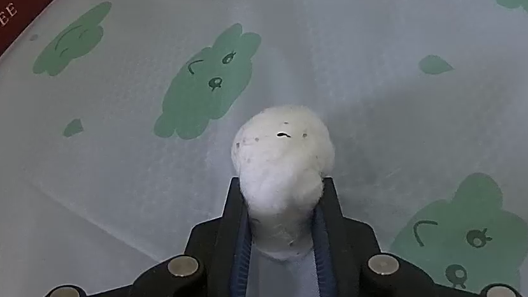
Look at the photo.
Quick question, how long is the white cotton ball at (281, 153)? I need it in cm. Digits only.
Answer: 4.5
